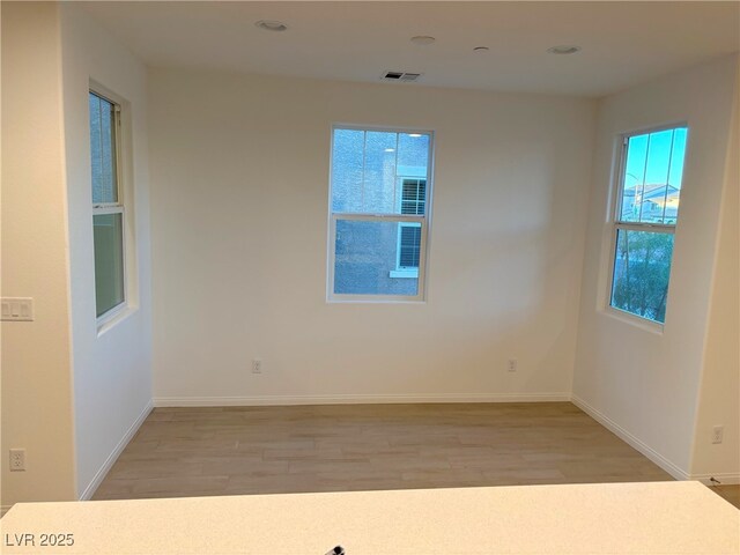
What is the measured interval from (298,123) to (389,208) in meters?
0.97

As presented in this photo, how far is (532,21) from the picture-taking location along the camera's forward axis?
101 inches

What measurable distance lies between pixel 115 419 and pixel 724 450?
3751mm

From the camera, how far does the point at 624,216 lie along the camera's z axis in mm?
4051

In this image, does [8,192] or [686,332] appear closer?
[8,192]

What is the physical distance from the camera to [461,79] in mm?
3812

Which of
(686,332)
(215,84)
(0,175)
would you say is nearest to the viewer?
(0,175)

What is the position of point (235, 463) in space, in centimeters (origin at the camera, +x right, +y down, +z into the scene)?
(-84, 116, 333)

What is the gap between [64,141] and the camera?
246 centimetres

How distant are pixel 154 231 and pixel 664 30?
346 centimetres

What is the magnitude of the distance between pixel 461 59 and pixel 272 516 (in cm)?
292

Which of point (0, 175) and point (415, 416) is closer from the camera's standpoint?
point (0, 175)

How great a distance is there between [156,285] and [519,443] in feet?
9.57

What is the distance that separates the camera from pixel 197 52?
132 inches

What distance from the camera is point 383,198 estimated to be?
14.1 feet

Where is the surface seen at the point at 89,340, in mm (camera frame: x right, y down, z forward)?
(-1482, 333, 2814)

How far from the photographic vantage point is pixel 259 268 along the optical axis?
4121 millimetres

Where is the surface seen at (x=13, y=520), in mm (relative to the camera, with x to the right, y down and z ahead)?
(-805, 549, 1201)

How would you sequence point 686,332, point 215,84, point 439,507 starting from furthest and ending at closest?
point 215,84 > point 686,332 > point 439,507

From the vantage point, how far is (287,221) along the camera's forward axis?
13.4ft

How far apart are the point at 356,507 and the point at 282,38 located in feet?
8.52

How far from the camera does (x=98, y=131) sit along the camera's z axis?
123 inches

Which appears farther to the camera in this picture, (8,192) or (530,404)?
(530,404)
